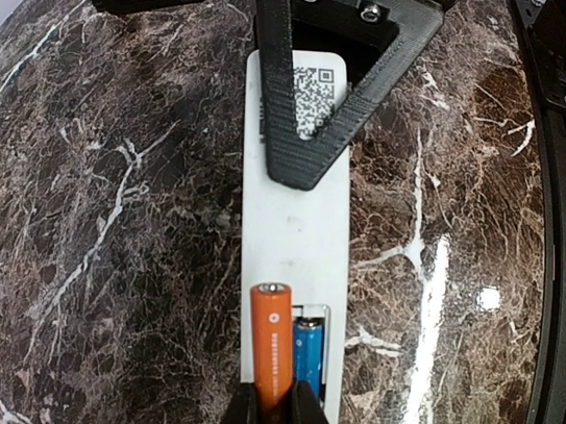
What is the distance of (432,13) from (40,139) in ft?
1.094

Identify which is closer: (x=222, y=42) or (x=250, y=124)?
(x=250, y=124)

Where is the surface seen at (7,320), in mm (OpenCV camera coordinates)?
(-218, 88, 217)

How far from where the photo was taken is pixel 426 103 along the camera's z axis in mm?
278

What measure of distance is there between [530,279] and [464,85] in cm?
17.8

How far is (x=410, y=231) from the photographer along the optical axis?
237 mm

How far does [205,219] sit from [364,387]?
0.504 feet

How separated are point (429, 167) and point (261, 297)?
0.215m

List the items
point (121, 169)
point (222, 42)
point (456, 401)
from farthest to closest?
point (222, 42) → point (121, 169) → point (456, 401)

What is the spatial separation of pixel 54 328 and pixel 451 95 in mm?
374

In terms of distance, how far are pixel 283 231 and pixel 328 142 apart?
32 mm

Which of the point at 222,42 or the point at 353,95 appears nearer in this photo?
the point at 353,95

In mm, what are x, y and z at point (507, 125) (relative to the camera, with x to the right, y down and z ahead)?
(200, -75, 269)

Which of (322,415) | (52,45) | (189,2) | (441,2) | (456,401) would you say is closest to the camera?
(322,415)

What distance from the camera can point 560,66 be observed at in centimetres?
28.4

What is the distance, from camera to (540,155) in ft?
0.844

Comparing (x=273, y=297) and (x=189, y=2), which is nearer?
(x=273, y=297)

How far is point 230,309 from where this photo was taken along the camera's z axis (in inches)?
8.72

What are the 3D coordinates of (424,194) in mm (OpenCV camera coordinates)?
(103, -13, 247)

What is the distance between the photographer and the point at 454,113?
0.899ft

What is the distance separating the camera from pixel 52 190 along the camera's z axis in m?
0.259

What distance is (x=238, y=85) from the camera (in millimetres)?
290

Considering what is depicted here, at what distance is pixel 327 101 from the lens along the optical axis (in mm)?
115
